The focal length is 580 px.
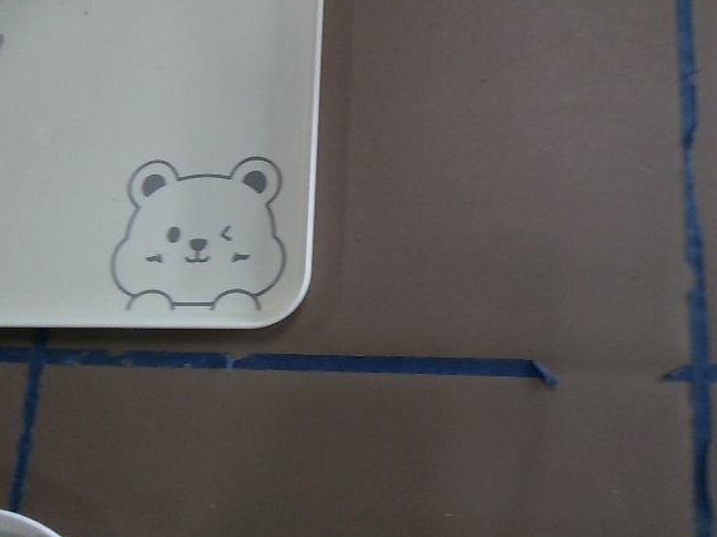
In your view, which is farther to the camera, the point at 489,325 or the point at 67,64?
the point at 67,64

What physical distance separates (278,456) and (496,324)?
15.1 centimetres

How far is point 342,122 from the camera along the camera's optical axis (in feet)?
1.240

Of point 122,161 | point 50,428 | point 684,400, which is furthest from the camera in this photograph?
point 122,161

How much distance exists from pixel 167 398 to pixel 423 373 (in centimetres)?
15.5

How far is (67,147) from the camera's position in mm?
389

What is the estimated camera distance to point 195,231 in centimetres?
37.1

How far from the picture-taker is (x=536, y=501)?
0.328m

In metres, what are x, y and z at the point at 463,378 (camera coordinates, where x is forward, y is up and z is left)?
(0.343, -0.065, -0.063)

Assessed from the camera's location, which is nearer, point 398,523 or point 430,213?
point 398,523

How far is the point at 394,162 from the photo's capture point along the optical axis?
37.0 centimetres

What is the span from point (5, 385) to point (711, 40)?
0.496 meters

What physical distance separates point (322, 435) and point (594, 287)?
186 mm

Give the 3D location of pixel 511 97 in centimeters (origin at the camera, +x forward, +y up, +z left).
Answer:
(37.1, 11.0, -9.9)

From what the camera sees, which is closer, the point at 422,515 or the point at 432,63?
the point at 422,515

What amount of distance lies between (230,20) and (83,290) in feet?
0.665

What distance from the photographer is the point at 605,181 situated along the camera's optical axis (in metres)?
0.357

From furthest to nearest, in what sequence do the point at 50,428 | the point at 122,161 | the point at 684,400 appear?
the point at 122,161
the point at 50,428
the point at 684,400

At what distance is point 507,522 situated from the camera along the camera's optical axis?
328mm

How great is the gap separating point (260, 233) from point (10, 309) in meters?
0.163

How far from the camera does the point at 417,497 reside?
0.334 metres

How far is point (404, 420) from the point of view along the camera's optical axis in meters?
0.342

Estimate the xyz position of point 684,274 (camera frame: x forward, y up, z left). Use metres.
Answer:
(0.343, -0.003, -0.196)
